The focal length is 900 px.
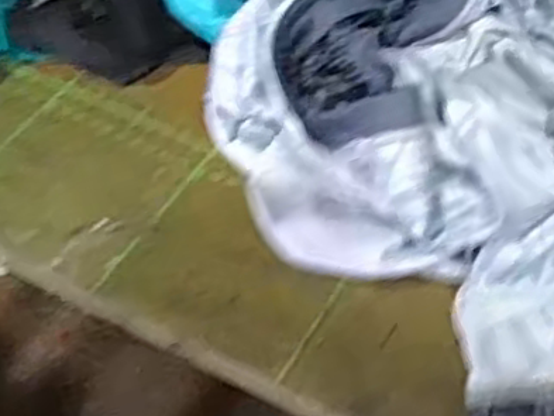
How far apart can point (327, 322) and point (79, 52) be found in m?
0.234

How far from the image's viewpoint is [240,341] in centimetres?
44.0

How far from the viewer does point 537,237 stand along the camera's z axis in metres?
0.402

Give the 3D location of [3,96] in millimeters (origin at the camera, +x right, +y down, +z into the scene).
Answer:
(-154, -65, 542)

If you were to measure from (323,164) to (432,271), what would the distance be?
0.075 metres

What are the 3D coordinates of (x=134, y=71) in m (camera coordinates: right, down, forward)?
(-0.082, -0.080, 0.542)

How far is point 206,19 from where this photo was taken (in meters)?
0.515

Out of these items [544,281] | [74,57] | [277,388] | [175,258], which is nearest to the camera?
[544,281]

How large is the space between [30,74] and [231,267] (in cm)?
18.1

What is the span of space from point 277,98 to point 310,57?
0.121ft

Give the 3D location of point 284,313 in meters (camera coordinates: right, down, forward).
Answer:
(0.004, 0.050, 0.445)

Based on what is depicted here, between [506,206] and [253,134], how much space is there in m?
0.151

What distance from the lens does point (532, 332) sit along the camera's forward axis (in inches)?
14.85

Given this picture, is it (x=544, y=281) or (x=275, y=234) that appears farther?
(x=275, y=234)

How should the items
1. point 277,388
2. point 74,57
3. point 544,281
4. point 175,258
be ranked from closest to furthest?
point 544,281 < point 277,388 < point 175,258 < point 74,57

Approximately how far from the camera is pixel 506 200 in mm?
398

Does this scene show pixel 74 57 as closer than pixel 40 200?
No

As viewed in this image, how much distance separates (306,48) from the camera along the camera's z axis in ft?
1.592

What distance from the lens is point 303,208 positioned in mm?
448

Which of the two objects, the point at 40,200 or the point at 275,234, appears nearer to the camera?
the point at 275,234

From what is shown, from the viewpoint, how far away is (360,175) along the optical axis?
0.439 m

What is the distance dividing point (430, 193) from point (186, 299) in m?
0.131

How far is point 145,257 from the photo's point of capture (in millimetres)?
469
